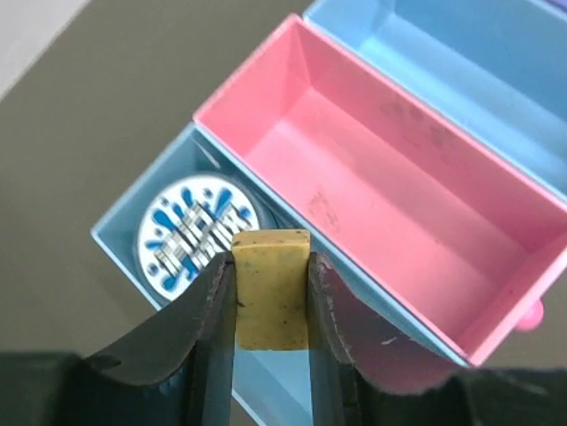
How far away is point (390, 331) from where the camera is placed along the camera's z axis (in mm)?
90

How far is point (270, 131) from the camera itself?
315mm

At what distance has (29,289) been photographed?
0.319m

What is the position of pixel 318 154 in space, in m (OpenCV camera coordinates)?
(0.021, -0.035, 0.306)

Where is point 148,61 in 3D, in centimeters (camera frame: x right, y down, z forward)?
(-9.4, -10.5, 35.1)

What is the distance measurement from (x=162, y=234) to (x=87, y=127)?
0.501 ft

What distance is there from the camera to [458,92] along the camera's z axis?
0.993 ft

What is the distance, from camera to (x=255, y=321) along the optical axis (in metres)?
0.141

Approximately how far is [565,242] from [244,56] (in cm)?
22.2

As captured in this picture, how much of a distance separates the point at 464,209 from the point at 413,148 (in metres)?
0.044

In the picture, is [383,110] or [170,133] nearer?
[383,110]

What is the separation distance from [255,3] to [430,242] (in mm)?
199

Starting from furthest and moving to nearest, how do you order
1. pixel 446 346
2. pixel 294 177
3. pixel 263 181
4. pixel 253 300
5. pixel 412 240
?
1. pixel 294 177
2. pixel 412 240
3. pixel 263 181
4. pixel 446 346
5. pixel 253 300

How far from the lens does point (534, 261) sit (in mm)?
246

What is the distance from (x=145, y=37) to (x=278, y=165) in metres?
0.143

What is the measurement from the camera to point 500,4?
25.3 centimetres

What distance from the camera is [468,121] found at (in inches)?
11.68

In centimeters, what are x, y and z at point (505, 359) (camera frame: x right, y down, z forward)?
(11.2, 7.4, 26.3)

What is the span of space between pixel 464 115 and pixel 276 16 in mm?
140

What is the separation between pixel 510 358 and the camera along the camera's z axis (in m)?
0.263

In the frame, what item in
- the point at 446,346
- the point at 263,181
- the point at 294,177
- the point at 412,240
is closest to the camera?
the point at 446,346

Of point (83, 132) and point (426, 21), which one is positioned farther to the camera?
point (83, 132)

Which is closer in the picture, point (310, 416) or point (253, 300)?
point (253, 300)
